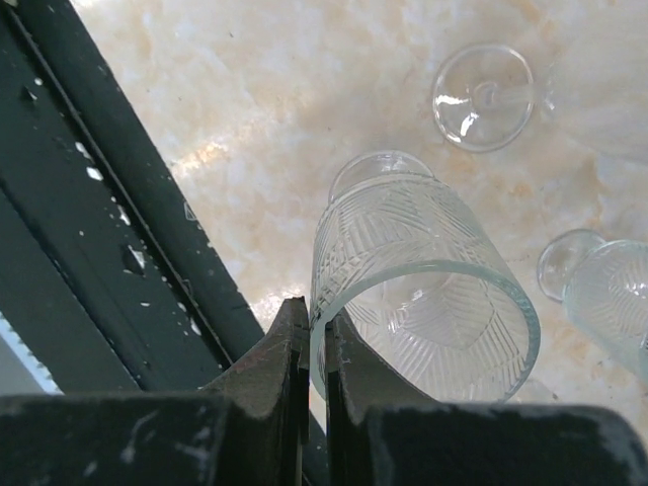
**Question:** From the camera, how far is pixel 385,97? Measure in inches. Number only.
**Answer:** 11.1

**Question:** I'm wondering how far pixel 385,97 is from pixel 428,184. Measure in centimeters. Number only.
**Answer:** 13.9

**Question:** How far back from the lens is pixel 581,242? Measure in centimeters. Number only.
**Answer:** 31.2

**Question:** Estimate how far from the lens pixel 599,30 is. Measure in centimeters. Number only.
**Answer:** 27.4

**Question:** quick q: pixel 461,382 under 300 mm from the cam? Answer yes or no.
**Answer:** Yes

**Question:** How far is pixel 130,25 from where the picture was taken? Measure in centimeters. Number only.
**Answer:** 26.8

